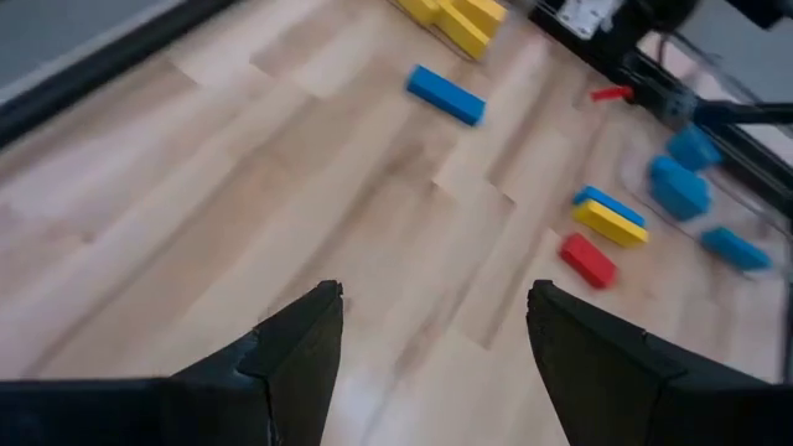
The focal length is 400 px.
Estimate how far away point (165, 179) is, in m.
0.328
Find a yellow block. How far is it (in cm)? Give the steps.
Location: (592, 214)
Edge pixels: (579, 206), (641, 242)
Size in the image = √((641 - 579)² + (242 - 206)²) = 72 px
Physical size ≈ 7.8 cm
Depth = focal length · physical size / size in the image = 400 · 7.8 / 72 = 43.3 cm
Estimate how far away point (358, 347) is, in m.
0.326
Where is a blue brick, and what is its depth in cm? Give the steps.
Location: (741, 254)
Edge pixels: (705, 232), (763, 268)
Size in the image = √((763 - 705)² + (268 - 232)²) = 68 px
Physical size ≈ 8.0 cm
Depth = focal length · physical size / size in the image = 400 · 8.0 / 68 = 47.1 cm
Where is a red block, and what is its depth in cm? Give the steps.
Location: (579, 253)
Edge pixels: (565, 240), (611, 282)
Size in the image = √((611 - 565)² + (282 - 240)²) = 62 px
Physical size ≈ 6.4 cm
Depth = focal length · physical size / size in the image = 400 · 6.4 / 62 = 41.3 cm
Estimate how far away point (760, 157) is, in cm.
56.8
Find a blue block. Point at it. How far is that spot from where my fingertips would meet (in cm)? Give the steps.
Where the fingertips would meet: pixel (437, 296), depth ≈ 11.0 cm
Blue block: pixel (430, 87), depth ≈ 43.4 cm
Forward = object depth - fingertip depth = 43.4 - 11.0 = 32.4 cm
Right of the fingertips ≈ 2.3 cm
Down from the fingertips ≈ -17.0 cm
Total distance = √(forward² + right² + down²) = √(32.4² + 2.3² + (-17.0)²) = 36.7 cm
